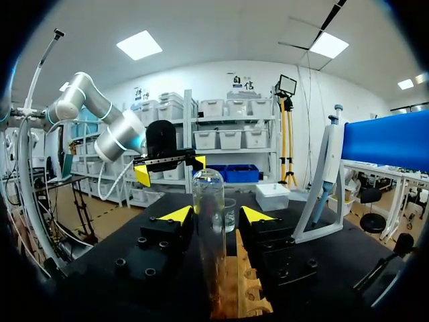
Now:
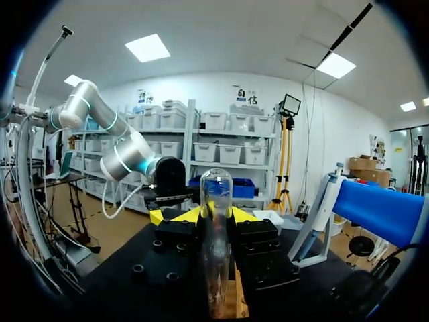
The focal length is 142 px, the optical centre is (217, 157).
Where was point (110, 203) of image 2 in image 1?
[116, 203]
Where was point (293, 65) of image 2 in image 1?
[286, 48]
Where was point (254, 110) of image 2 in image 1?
[251, 95]
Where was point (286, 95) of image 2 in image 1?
[281, 76]
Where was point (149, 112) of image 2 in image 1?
[147, 107]
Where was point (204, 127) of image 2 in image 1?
[202, 116]
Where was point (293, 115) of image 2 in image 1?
[290, 96]
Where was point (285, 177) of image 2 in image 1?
[289, 159]
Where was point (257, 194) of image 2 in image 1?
[261, 179]
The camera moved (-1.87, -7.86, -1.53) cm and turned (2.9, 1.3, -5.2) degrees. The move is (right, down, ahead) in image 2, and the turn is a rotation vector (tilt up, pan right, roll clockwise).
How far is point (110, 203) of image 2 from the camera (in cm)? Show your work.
Same point in image 1: (116, 203)
Lens distortion: too large to triangulate
Depth by eye: about 201.4 cm
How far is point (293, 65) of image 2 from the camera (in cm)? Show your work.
Same point in image 1: (286, 48)
Lens distortion: too large to triangulate
Depth by eye: about 175.5 cm
